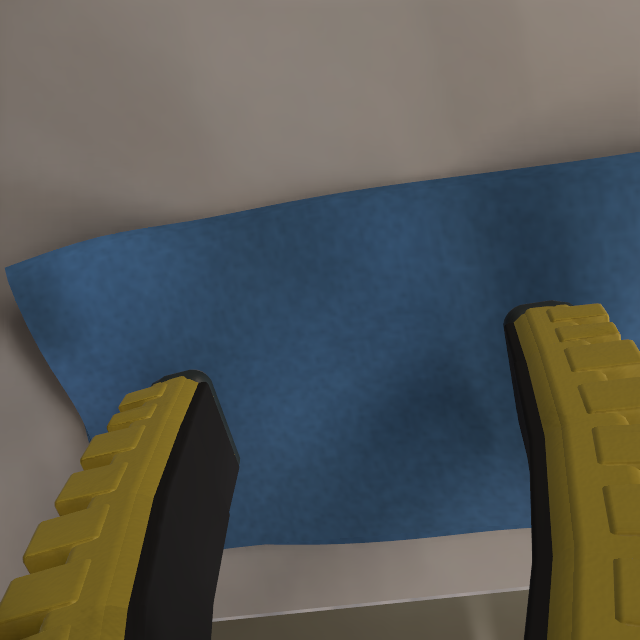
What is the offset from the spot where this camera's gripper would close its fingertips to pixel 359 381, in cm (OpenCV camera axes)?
(0.1, -0.2, 2.8)

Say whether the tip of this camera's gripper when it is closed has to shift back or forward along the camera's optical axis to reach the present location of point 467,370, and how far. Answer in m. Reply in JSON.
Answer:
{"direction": "forward", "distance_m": 0.022}

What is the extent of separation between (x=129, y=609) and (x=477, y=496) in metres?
0.110

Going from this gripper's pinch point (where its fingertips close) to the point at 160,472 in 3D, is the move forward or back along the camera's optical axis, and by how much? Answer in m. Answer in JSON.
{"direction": "back", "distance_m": 0.030}

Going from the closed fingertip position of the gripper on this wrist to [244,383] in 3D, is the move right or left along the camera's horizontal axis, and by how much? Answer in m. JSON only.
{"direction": "left", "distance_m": 0.031}

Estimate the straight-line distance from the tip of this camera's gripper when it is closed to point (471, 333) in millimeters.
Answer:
39

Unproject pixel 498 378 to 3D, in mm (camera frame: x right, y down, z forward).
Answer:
(47, 15, 158)

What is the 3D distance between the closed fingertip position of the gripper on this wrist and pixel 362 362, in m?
0.027

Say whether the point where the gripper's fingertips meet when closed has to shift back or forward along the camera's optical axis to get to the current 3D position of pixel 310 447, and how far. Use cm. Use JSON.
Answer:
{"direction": "forward", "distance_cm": 3.2}

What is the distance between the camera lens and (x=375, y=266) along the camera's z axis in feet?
0.521

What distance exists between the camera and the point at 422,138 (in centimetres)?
15.6

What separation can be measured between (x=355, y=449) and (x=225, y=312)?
2.08 inches

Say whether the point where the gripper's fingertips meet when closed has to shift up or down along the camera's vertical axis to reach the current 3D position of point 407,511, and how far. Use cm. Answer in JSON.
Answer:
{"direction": "down", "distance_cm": 3.5}

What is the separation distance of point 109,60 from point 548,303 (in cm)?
13.2

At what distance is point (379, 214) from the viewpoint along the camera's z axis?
158 millimetres

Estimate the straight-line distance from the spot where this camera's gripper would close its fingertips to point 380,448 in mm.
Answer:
35

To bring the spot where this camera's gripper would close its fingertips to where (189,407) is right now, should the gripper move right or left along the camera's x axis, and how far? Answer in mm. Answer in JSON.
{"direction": "left", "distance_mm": 38}

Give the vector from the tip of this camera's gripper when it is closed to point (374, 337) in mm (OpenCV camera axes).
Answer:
(5, -14, 24)

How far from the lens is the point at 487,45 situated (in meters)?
0.150

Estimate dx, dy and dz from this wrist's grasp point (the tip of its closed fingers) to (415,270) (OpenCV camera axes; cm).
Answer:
(1.5, -3.2, 1.9)
